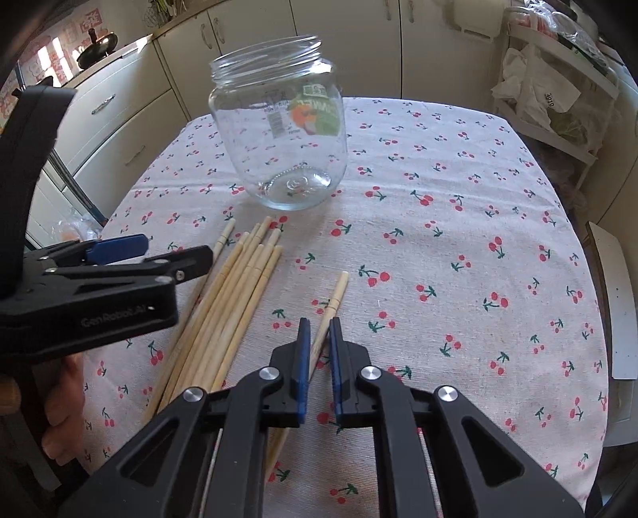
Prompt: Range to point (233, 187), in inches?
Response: 8.3

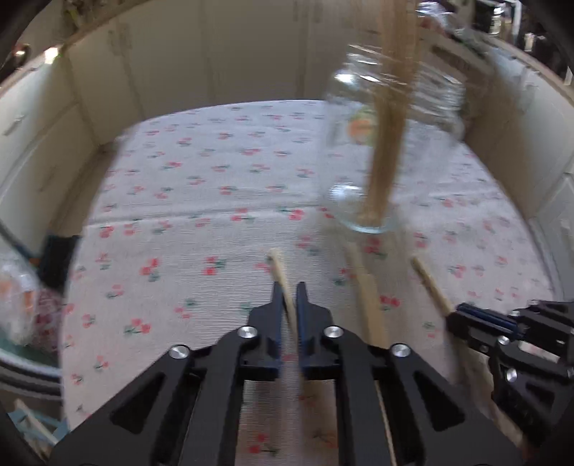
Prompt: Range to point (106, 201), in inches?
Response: 6.4

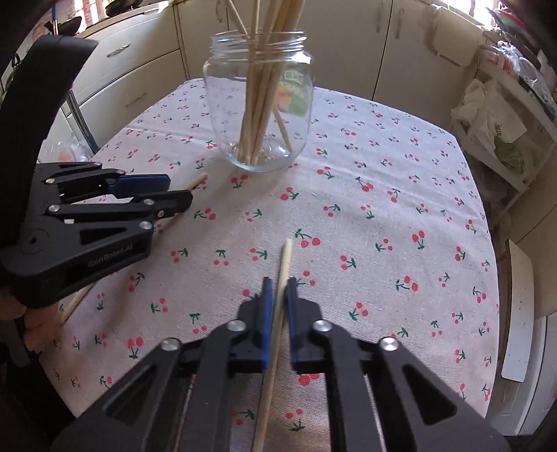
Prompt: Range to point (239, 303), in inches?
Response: 4.9

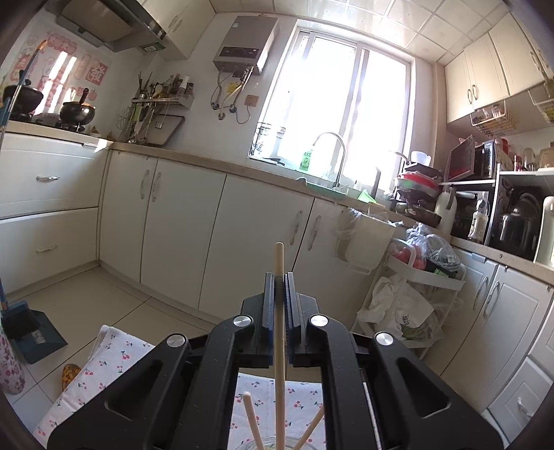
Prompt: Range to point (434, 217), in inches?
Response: 32.5

